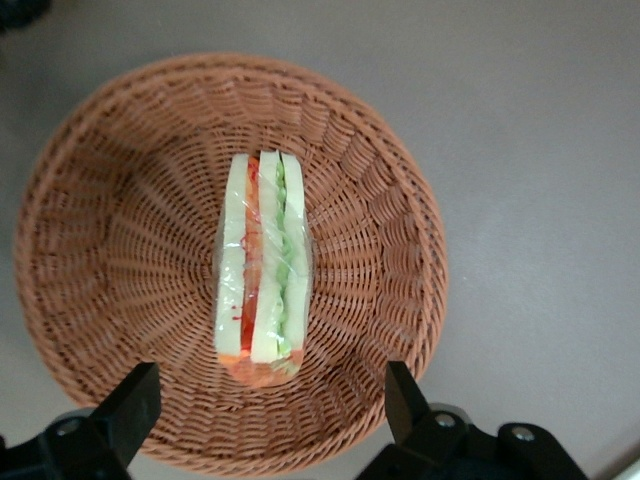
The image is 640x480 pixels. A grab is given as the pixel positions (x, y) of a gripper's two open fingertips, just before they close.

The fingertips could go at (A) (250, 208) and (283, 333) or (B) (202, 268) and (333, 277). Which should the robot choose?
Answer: B

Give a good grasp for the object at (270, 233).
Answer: [[208, 269], [326, 257]]

